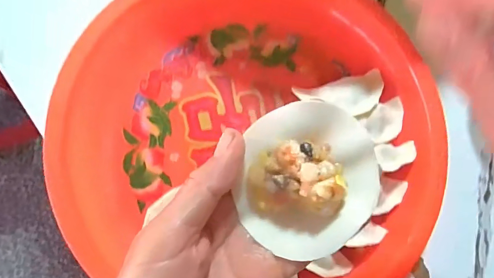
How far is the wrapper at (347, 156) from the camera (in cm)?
19.0
